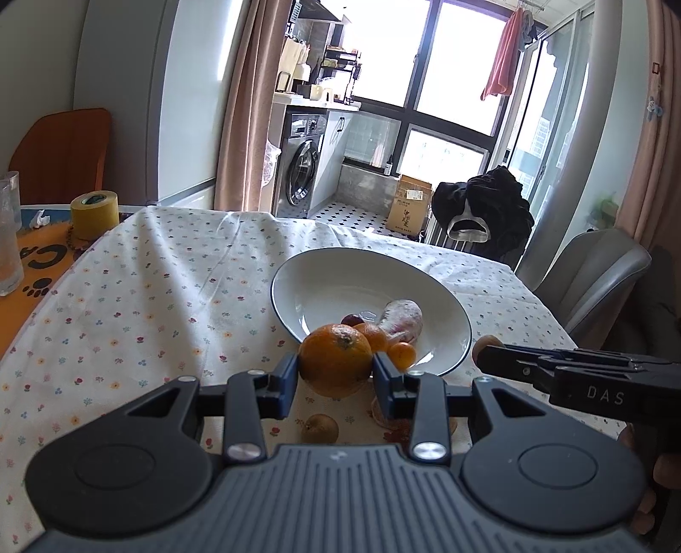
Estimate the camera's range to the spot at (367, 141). 9 feet.
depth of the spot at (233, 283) 1 foot.
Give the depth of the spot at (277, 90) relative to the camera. 5 feet.
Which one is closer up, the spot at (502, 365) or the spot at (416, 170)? The spot at (502, 365).
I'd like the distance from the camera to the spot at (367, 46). 7 feet.
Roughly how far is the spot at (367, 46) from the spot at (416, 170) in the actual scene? 4 feet.
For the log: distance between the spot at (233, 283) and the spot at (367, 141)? 9 feet.
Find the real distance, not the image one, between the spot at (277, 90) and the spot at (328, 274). 5 feet.
